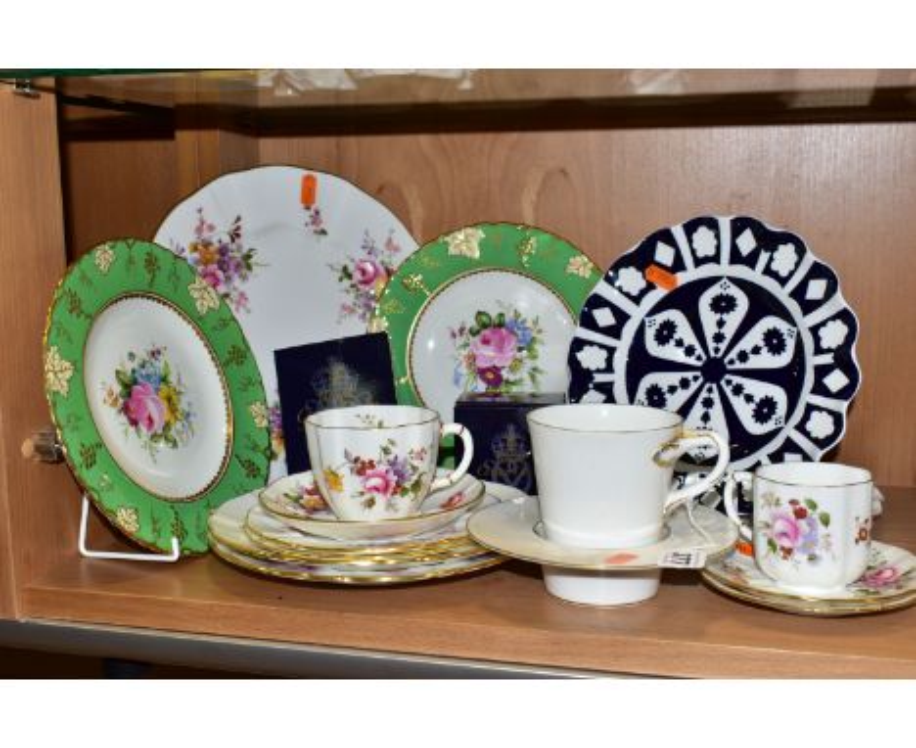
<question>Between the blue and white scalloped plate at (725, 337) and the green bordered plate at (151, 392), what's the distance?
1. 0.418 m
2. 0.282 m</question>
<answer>1. 0.418 m</answer>
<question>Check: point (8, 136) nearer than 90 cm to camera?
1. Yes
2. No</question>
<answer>2. No</answer>
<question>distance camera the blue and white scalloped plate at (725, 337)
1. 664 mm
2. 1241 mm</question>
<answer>2. 1241 mm</answer>
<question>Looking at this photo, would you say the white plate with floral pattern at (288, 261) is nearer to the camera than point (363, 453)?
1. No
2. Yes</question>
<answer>1. No</answer>
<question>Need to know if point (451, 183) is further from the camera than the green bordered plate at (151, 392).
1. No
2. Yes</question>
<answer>2. Yes</answer>
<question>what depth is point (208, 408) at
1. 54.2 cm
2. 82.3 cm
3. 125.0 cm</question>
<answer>3. 125.0 cm</answer>
